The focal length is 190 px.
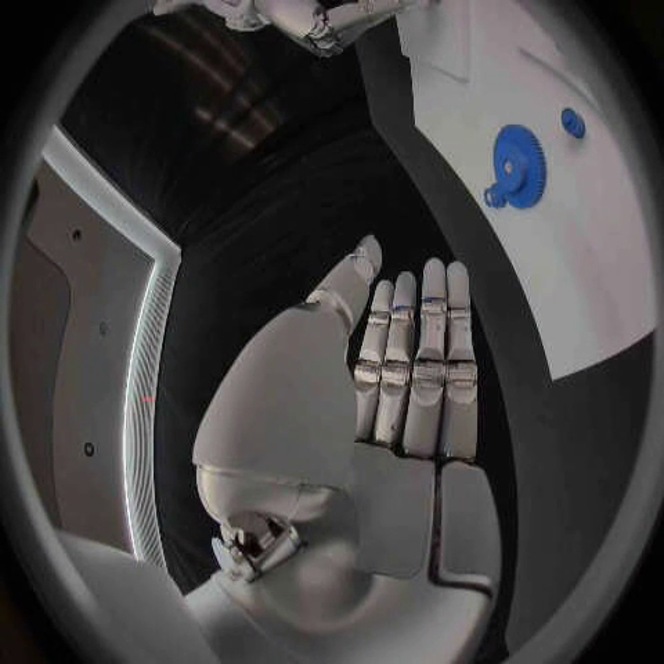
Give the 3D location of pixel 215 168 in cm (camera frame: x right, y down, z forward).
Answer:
(-80.6, -88.7, 92.8)

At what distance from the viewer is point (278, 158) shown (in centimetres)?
98.3

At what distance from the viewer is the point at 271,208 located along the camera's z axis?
0.961 metres

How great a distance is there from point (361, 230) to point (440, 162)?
506 mm

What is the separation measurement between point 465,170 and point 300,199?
2.885ft

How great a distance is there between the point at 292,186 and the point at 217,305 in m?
0.693

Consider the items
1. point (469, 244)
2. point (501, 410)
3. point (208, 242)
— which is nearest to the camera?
point (469, 244)

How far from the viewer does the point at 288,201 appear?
92.3 centimetres

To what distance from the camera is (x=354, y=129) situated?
34.73 inches

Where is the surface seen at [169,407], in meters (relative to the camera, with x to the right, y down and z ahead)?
(-1.157, 0.413, 0.978)

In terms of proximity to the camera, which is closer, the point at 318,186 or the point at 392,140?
the point at 392,140

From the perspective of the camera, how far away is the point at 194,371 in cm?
93.7

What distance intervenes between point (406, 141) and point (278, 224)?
74.7 centimetres

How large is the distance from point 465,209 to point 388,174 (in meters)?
0.685

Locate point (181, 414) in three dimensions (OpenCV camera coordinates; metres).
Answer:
(-0.964, 0.407, 0.915)

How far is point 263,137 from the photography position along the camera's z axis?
2.830 feet

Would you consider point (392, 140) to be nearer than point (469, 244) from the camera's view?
No

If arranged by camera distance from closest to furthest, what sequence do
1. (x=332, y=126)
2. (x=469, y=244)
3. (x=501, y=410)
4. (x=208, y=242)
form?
(x=469, y=244)
(x=501, y=410)
(x=332, y=126)
(x=208, y=242)

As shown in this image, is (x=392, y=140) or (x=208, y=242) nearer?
(x=392, y=140)

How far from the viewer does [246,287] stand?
2.927ft

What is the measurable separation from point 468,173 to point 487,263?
0.107 m

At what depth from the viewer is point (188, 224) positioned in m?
1.198

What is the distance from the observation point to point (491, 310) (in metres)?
0.244
